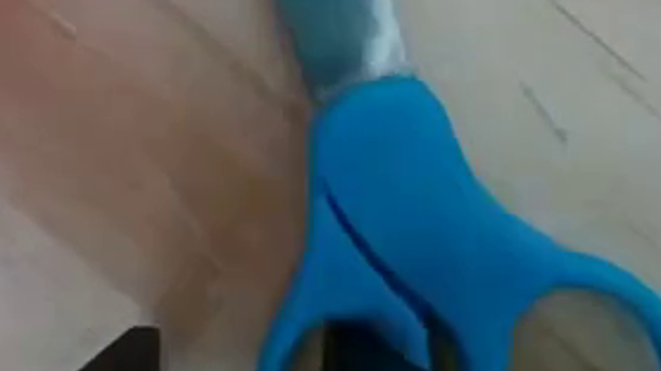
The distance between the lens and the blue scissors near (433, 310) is one hundred seven millimetres.
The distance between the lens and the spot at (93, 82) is one hundred millimetres.
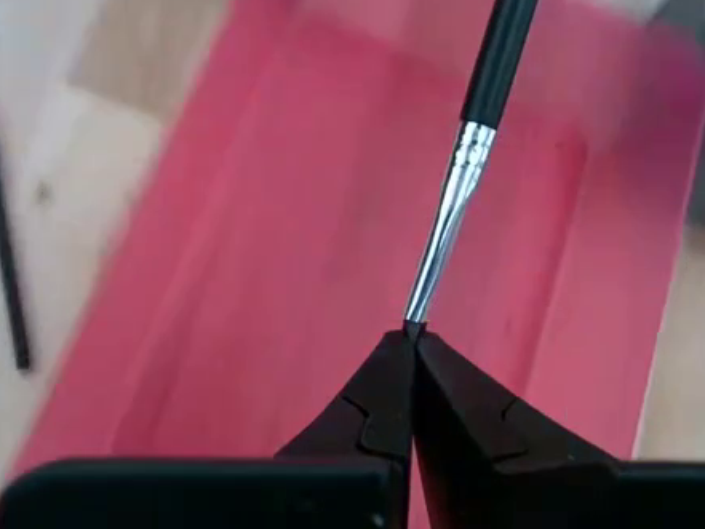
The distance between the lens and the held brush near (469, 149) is one hundred four millimetres.
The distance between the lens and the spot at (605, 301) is two hundred eighteen millimetres.
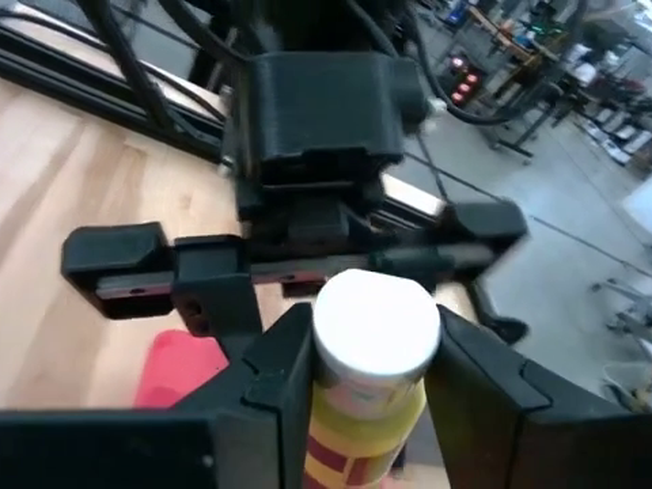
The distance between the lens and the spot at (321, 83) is one hundred thirty-six millimetres.
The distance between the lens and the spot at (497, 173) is four thousand one hundred eighty-eight millimetres.
